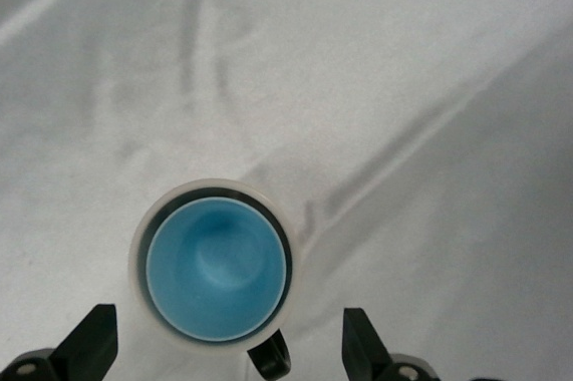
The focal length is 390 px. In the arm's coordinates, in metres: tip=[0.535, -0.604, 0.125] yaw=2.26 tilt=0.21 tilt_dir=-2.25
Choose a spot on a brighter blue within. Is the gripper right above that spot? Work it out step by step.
Brighter blue within: pixel (217, 267)
Spot straight below the gripper: (243, 296)
Error right in the picture ~ -0.018 m
Error up in the picture ~ 0.016 m
Picture right, in the arm's axes = (cos(yaw), sin(yaw)) = (cos(2.26), sin(2.26)) = (-0.636, 0.772)
Picture up, in the arm's axes = (-sin(yaw), cos(yaw)) = (-0.772, -0.636)
Move = error right * picture right + error up * picture up = -0.018 * (-0.636, 0.772) + 0.016 * (-0.772, -0.636) = (-0.001, -0.024) m
Target = tip + move = (0.535, -0.604) + (-0.001, -0.024) = (0.534, -0.628) m
Distance to move = sqrt((-0.001)**2 + (-0.024)**2) = 0.024 m
Lined up (within 0.02 m)? 0.024 >= 0.02, so no
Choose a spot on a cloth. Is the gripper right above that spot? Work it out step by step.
Cloth: pixel (379, 79)
Spot straight below the gripper: (243, 296)
Error right in the picture ~ 0.104 m
Error up in the picture ~ 0.151 m
Picture right, in the arm's axes = (cos(yaw), sin(yaw)) = (cos(2.26), sin(2.26)) = (-0.636, 0.772)
Picture up, in the arm's axes = (-sin(yaw), cos(yaw)) = (-0.772, -0.636)
Move = error right * picture right + error up * picture up = 0.104 * (-0.636, 0.772) + 0.151 * (-0.772, -0.636) = (-0.183, -0.016) m
Target = tip + move = (0.535, -0.604) + (-0.183, -0.016) = (0.352, -0.620) m
Distance to move = sqrt((-0.183)**2 + (-0.016)**2) = 0.184 m
Lined up (within 0.02 m)? 0.184 >= 0.02, so no
